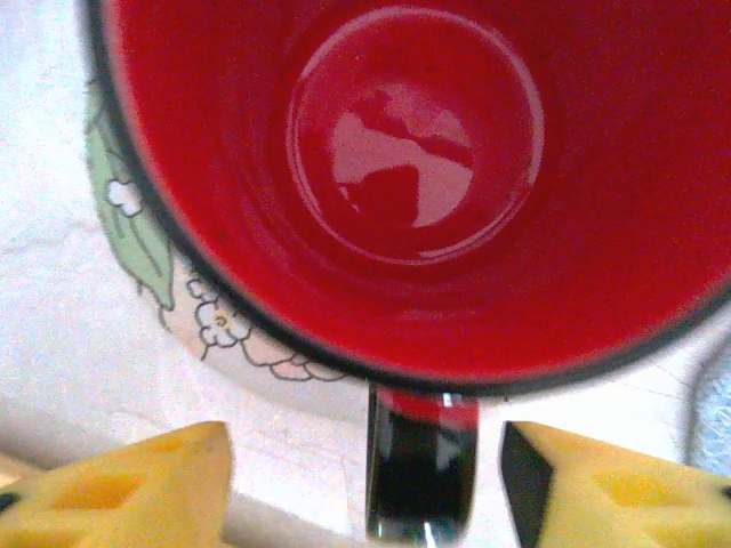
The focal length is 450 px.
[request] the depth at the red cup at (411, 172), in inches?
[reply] Approx. 5.3 in.
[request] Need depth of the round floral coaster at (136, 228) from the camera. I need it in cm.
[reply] Approx. 13.8 cm.
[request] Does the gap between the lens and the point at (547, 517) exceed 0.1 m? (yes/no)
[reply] No.
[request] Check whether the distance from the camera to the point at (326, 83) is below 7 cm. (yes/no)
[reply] No.
